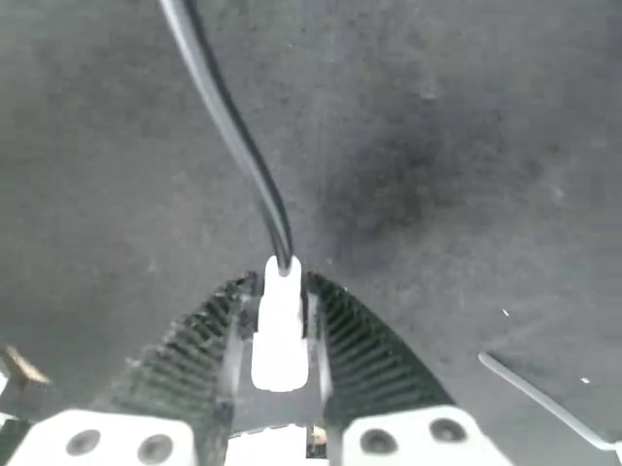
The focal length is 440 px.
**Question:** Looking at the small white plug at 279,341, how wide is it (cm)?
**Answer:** 1.3cm

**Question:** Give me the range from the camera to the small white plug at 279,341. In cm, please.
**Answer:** 11.8cm

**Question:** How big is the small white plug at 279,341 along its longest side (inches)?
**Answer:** 1.3in

